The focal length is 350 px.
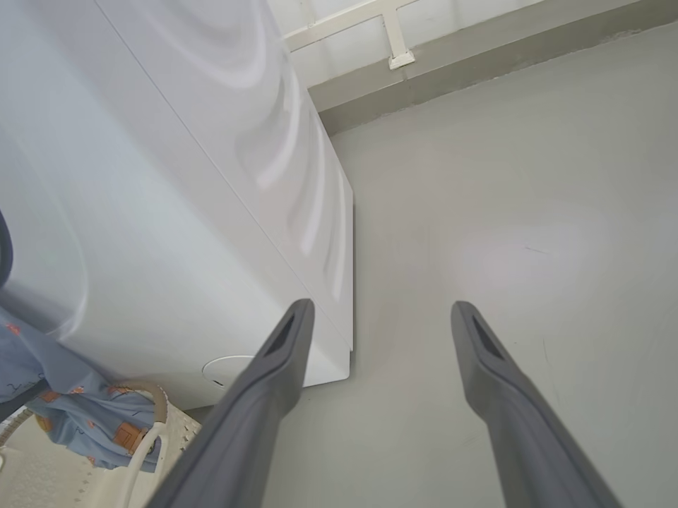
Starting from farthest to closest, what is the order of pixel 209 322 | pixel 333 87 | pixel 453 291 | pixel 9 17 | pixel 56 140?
1. pixel 333 87
2. pixel 453 291
3. pixel 209 322
4. pixel 56 140
5. pixel 9 17

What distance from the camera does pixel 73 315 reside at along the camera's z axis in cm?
32.6

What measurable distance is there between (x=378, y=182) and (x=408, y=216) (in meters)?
0.131

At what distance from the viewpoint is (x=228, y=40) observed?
1.041 ft

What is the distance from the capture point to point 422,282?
46.3 centimetres

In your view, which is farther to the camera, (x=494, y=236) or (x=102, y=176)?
(x=494, y=236)

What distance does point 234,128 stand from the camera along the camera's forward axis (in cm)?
28.9

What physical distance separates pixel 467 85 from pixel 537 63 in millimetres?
157

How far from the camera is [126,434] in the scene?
35.6 cm

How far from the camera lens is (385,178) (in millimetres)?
669

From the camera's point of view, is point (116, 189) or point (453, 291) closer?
point (116, 189)

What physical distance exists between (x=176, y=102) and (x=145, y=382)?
29.9 cm

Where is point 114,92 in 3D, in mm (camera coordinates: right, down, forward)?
(-116, -84, 185)

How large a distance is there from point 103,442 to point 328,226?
0.325 metres

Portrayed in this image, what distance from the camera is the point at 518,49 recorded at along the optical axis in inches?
27.79

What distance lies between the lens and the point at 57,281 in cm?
30.5

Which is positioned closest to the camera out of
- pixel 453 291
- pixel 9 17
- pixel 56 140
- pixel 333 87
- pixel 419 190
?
pixel 9 17

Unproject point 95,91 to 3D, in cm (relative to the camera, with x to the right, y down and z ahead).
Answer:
(-12.0, -8.0, 17.7)

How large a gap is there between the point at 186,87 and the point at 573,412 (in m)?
0.408

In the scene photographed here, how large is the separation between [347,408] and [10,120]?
1.201 ft

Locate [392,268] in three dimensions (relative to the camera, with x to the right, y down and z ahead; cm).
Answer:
(8.0, 2.2, 50.5)

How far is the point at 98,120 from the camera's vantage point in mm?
184

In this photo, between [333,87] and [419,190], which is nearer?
[419,190]
